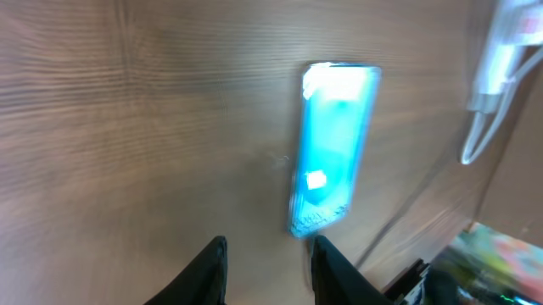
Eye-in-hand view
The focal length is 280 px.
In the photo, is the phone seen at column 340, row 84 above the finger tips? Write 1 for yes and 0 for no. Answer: 1
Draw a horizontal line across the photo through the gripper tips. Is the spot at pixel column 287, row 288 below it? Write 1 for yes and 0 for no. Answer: 1
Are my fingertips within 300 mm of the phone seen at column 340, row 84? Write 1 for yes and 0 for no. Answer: 1
